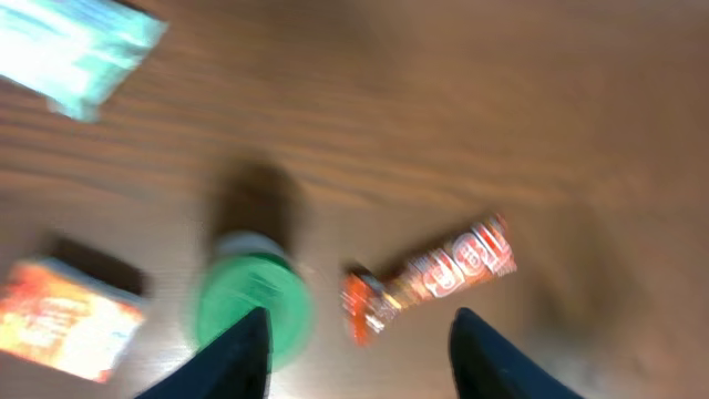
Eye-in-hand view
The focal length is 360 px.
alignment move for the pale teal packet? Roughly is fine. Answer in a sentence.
To aim the arm at the pale teal packet, jog it 182 millimeters to the left and 55 millimeters up.
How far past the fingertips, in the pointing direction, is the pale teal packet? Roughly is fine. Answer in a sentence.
Measured along the approach axis, the fingertips are short of the pale teal packet by 174 millimeters.
